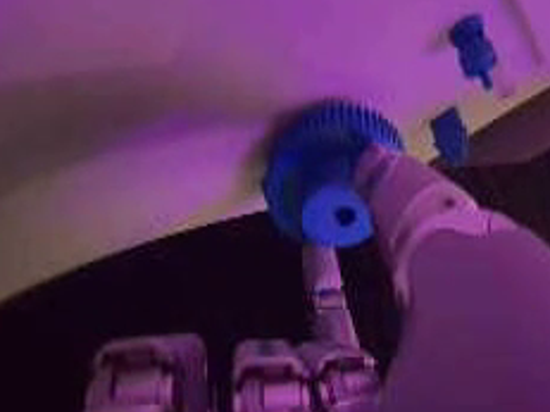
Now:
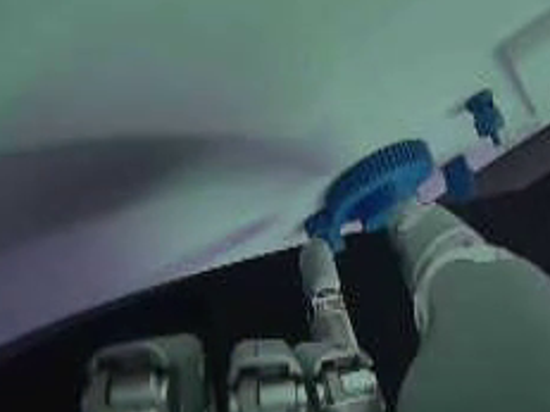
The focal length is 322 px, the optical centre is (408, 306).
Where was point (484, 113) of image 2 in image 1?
[472, 45]
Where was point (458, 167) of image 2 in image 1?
[449, 124]
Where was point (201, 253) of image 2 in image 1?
[137, 220]
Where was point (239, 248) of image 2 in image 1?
[184, 213]
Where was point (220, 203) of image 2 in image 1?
[137, 160]
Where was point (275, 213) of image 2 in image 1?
[217, 170]
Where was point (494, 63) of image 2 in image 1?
out of view
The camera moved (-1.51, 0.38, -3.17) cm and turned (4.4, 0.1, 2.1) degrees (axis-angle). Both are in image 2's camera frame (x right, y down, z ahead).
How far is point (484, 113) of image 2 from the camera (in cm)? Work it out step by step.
Match in image 1: (472, 45)
Lens distortion: too large to triangulate
Depth by eye ≈ 13.9 cm
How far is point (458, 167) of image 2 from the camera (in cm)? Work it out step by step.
Match in image 1: (449, 124)
Lens distortion: too large to triangulate
Depth by eye ≈ 22.1 cm
